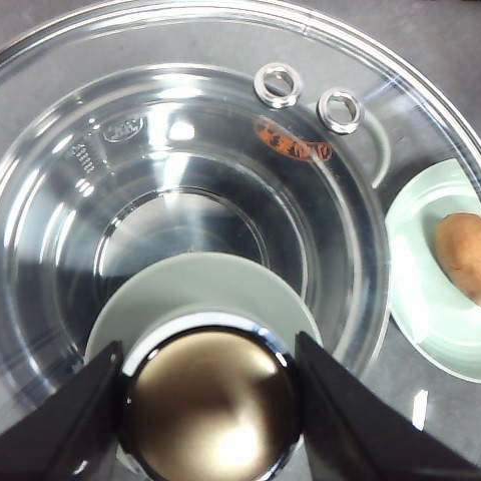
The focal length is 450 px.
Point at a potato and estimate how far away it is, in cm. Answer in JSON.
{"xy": [467, 255], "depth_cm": 38.5}
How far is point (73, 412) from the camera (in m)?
0.09
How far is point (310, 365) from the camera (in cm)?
10.6
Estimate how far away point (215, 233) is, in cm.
37.7
